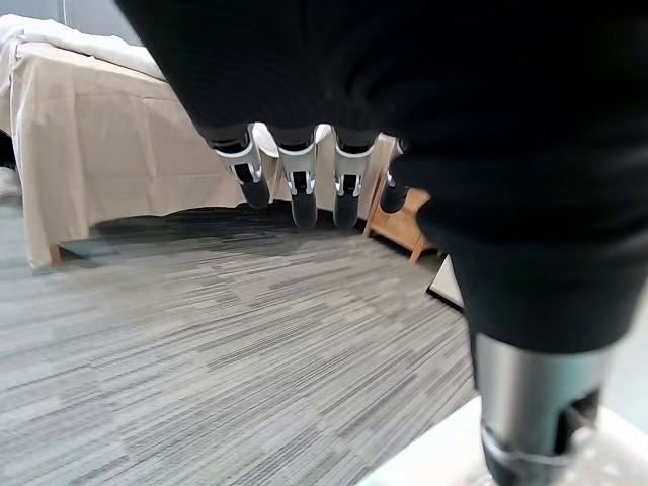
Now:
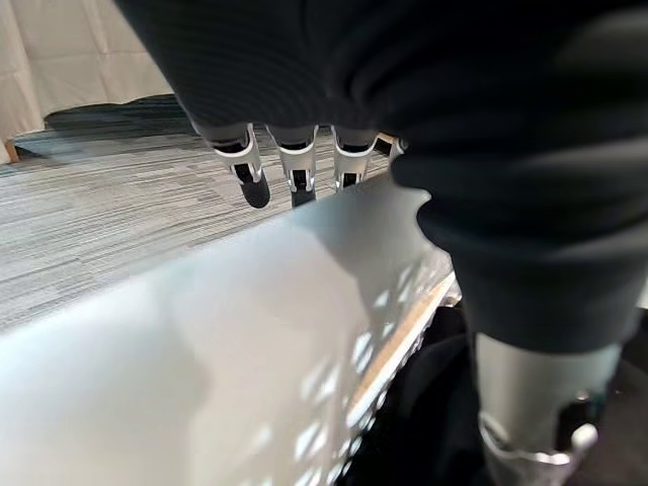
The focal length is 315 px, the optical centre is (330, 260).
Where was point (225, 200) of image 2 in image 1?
[242, 301]
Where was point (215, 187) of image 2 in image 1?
[234, 288]
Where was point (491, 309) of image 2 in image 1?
on the gripper
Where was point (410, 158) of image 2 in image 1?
on the gripper
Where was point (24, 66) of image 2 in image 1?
[81, 185]
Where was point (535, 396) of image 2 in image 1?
on the gripper
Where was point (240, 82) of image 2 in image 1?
on the gripper
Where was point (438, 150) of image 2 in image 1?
on the gripper
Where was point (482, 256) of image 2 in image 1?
on the gripper
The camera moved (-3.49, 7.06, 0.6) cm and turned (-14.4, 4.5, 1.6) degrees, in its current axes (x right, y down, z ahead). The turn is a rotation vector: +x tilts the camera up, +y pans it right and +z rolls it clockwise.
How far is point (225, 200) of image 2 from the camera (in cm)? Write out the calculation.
Match in image 1: (242, 301)
Lens distortion: small
With the camera's turn undone = (242, 301) rotated by (14.4, -4.5, -1.6) degrees = (215, 224)
Disparity in y = 224 - 200 = 24 px
Pixels from centre = 224 - 260 = -36 px
Depth = (focal length * move down - pixels from centre * move ahead) / disparity = (315 * 7.06 - (-36) * 0.6) / 24 = (2223.9 - (-21.6)) / 24 = 2245.5 / 24 = 93.6 cm
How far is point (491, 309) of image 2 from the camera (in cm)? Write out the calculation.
Match in image 1: it moves with the camera, so can't triangulate
Depth ~ 7.6 cm
